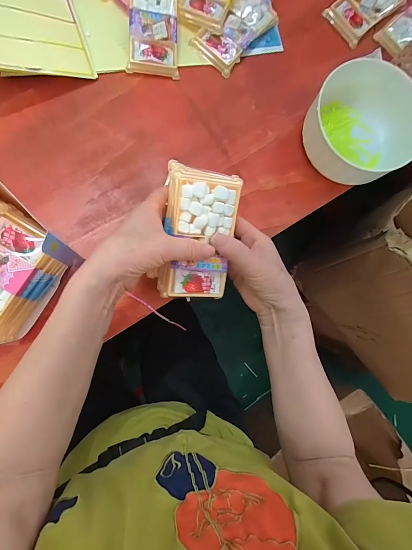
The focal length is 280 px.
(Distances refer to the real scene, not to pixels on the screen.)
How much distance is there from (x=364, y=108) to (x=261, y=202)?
21.8 centimetres

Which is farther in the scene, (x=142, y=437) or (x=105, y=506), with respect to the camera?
(x=142, y=437)

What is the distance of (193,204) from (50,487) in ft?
1.01

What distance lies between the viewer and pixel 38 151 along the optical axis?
393 millimetres

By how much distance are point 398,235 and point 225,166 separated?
2.309ft

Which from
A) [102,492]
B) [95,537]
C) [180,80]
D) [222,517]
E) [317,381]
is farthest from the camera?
[180,80]

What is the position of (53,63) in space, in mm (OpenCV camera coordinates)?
(-214, -292, 403)

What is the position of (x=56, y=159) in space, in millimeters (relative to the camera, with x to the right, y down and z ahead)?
(-212, -161, 398)

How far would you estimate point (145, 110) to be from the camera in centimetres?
43.5

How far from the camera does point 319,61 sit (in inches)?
20.12

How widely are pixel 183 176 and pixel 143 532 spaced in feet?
1.02

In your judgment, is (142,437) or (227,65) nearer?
(142,437)

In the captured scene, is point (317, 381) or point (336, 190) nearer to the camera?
point (317, 381)

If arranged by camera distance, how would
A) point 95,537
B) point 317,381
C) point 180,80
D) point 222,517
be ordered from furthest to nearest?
point 180,80 → point 317,381 → point 222,517 → point 95,537

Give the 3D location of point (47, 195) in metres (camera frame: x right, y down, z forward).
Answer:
(-0.217, -0.107, 0.380)

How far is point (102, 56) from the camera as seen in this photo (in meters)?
0.44

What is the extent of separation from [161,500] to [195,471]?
0.04 metres

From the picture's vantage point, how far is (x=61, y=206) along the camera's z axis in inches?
15.09

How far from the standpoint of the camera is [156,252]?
0.897 ft

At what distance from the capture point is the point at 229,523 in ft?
0.69

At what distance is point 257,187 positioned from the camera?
0.45 meters

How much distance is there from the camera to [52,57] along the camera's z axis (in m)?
0.40

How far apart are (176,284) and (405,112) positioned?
423 millimetres
